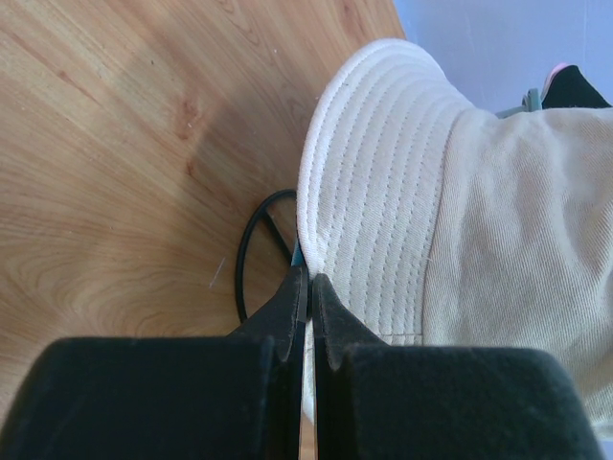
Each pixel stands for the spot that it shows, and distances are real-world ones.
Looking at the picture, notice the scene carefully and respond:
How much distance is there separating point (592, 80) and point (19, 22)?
0.753 m

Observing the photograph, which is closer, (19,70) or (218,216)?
(19,70)

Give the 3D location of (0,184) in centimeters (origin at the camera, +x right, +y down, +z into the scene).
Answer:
(-12.3, -1.9, 14.6)

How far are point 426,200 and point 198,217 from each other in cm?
13.9

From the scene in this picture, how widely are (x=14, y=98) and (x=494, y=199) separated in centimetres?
19.8

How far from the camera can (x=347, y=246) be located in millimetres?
148

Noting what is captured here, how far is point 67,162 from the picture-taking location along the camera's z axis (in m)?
0.167

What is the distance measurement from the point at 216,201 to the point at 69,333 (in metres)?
0.111

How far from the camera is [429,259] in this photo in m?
0.150

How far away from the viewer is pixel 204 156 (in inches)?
9.20

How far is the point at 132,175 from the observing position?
192 mm

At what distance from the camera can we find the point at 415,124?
6.46 inches

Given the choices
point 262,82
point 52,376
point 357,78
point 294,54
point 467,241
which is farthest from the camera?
point 294,54

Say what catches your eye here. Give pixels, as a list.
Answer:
- black wire ring [240,264]

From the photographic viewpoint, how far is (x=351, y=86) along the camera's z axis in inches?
6.47

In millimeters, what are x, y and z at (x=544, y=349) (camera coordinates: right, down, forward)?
(85, 42, 135)

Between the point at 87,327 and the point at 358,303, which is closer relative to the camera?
the point at 358,303

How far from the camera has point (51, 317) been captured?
0.518 feet
